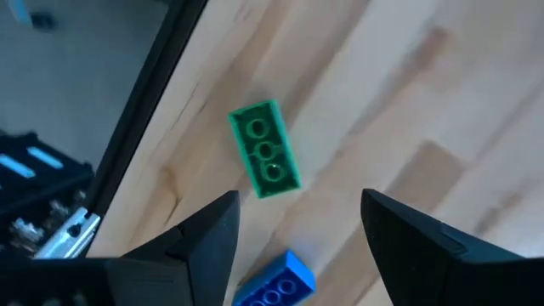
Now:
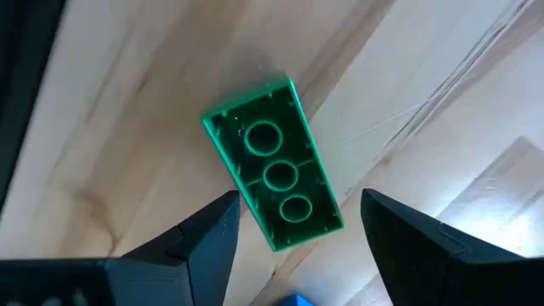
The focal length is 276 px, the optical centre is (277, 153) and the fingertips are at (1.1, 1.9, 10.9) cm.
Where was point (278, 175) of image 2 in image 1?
[263, 150]
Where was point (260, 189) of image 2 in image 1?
[254, 158]
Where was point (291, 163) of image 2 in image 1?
[269, 144]
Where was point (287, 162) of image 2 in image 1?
[268, 143]
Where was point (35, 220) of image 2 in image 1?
[136, 188]
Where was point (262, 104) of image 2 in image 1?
[258, 110]
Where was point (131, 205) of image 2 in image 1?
[190, 173]
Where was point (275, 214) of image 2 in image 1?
[261, 174]
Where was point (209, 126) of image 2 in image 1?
[231, 119]
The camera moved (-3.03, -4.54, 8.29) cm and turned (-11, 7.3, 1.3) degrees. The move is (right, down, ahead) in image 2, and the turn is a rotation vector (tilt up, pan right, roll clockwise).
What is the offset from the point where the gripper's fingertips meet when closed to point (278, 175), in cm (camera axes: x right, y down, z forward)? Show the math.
Same point in image 1: (263, 150)
Lens distortion: small
Corrected for the turn = (263, 150) rotated by (11, -7.3, -1.3) degrees = (226, 96)
Disparity in y = 96 - 175 = -79 px
Pixels from centre = 96 - 153 = -57 px
Depth = (focal length * move down - pixels from centre * move ahead) / disparity = (276 * (-4.54) - (-57) * 8.29) / (-79) = (-1253.04 - (-472.53)) / (-79) = -780.51 / (-79) = 9.9 cm
Right of the camera = (x - centre x) * depth / focal length = (278 - 277) * 9.9 / 276 = 0.0 cm
Down from the camera = (y - centre y) * depth / focal length = (175 - 153) * 9.9 / 276 = 0.8 cm
Offset = (right, down, depth) - fingertips = (0.0, 0.8, 9.9) - (1.1, 1.9, 10.9) = (-1.1, -1.1, -1.0) cm
Between the fingers? maybe
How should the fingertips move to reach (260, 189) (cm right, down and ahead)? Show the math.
Same point in image 1: (254, 158)
Lens distortion: small
Corrected for the turn = (254, 158) rotated by (11, -7.3, -1.3) degrees = (217, 105)
Disparity in y = 105 - 189 = -84 px
Pixels from centre = 105 - 153 = -48 px
Depth = (focal length * move down - pixels from centre * move ahead) / disparity = (276 * (-4.54) - (-48) * 8.29) / (-84) = (-1253.04 - (-397.92)) / (-84) = -855.12 / (-84) = 10.2 cm
Right of the camera = (x - centre x) * depth / focal length = (260 - 277) * 10.2 / 276 = -0.6 cm
Down from the camera = (y - centre y) * depth / focal length = (189 - 153) * 10.2 / 276 = 1.3 cm
Offset = (right, down, depth) - fingertips = (-0.6, 1.3, 10.2) - (1.1, 1.9, 10.9) = (-1.7, -0.6, -0.7) cm
Between the fingers? yes
